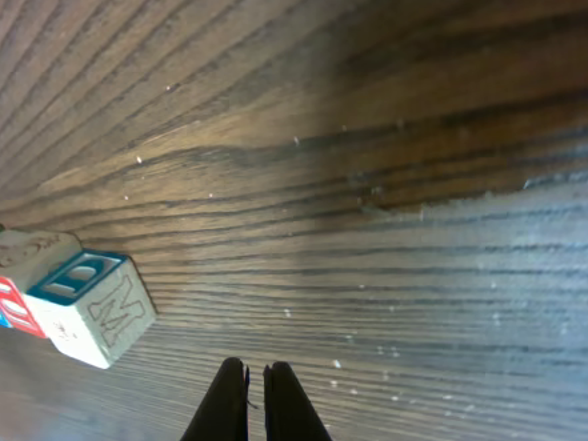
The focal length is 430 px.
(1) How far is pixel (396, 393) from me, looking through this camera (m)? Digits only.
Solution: 0.131
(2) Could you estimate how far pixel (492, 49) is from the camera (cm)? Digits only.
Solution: 7.3
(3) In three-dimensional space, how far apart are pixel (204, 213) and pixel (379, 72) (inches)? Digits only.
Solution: 2.6
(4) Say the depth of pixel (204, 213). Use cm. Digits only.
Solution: 12.8
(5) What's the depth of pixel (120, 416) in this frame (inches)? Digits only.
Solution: 10.7
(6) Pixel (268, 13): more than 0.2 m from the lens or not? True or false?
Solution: false
